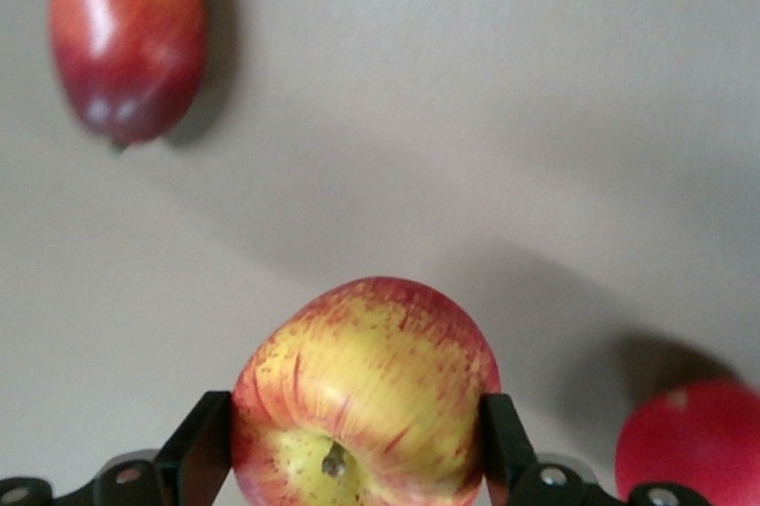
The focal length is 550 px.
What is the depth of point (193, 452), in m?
0.124
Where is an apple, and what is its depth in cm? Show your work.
Location: (355, 449)
Endpoints: (233, 418), (476, 418)
Span in the image = 476 - 233 = 243 px
Real span ≈ 6.3 cm
Distance = focal length * real span / span in the image = 550 * 6.3 / 243 = 14.3 cm
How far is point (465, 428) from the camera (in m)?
0.132
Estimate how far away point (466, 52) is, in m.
0.238
